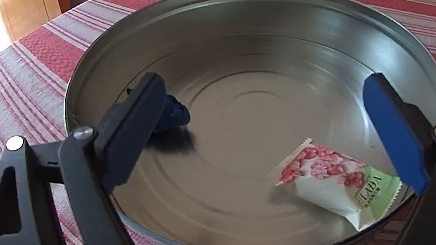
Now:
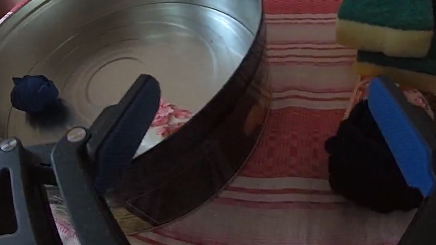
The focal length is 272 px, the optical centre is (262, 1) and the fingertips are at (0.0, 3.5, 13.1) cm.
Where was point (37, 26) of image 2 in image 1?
[163, 31]
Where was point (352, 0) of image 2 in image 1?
out of view
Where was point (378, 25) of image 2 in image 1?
out of view
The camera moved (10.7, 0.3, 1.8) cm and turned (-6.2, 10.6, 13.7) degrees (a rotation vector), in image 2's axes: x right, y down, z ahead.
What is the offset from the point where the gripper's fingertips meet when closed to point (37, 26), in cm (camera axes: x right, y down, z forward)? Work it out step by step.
Match in image 1: (163, 31)
Lens distortion: too large to triangulate
Depth by eye ~ 21.9 cm
Right of the camera ~ -24.2 cm
Down from the camera ~ 2.7 cm
Offset = (right, down, depth) - fingertips = (-24.2, 2.7, 21.9) - (0.0, 3.5, 13.1) = (-24.2, -0.8, 8.8) cm
Would the fingertips close on that exact spot? no
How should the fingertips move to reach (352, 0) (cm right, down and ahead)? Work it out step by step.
Match in image 1: out of view, so can't triangulate
Depth by eye ~ 17.2 cm
Right of the camera ~ 5.9 cm
Down from the camera ~ 0.0 cm
Offset = (right, down, depth) - fingertips = (5.9, 0.0, 17.2) - (0.0, 3.5, 13.1) = (5.9, -3.5, 4.1) cm
Would the fingertips close on that exact spot? no
